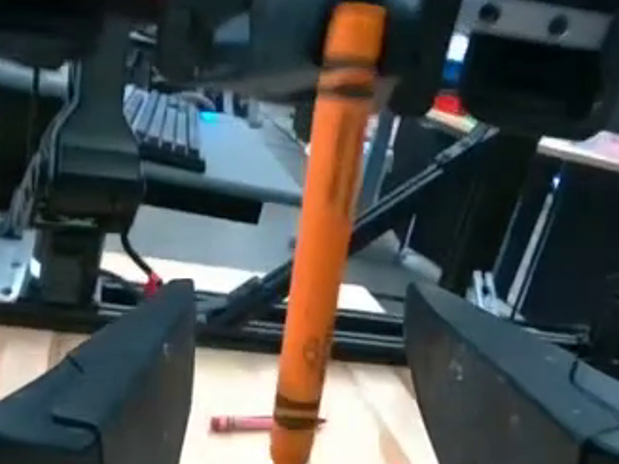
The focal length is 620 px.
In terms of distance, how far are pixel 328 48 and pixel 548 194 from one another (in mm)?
3036

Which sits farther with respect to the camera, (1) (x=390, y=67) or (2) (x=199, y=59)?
(2) (x=199, y=59)

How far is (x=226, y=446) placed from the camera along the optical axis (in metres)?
0.419

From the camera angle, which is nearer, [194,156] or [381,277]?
[194,156]

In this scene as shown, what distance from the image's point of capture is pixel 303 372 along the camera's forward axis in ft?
0.344

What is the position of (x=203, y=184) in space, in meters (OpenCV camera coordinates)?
(-0.143, -0.063, 0.807)

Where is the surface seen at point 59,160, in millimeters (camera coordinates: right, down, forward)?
(-183, -52, 430)

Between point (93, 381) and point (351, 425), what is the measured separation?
17.42 inches

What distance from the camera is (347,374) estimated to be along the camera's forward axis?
0.561 m

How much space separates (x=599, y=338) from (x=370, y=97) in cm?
72.4

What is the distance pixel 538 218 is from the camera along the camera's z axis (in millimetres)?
2988

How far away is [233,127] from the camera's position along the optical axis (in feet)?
3.960

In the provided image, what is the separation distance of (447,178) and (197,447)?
0.304 meters

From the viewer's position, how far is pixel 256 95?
0.130m

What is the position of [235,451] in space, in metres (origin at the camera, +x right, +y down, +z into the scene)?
(-0.051, 0.147, 0.415)

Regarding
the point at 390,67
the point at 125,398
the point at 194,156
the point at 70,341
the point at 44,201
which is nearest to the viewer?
the point at 125,398

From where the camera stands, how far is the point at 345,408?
1.659 feet

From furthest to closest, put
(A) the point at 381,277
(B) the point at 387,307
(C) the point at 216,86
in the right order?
(A) the point at 381,277 > (B) the point at 387,307 > (C) the point at 216,86

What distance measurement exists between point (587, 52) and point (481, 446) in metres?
0.132

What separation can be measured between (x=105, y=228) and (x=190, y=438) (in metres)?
0.173

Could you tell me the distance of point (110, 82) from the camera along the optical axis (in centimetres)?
45.4

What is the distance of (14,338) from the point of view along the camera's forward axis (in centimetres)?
45.6

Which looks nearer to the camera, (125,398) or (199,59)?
(125,398)
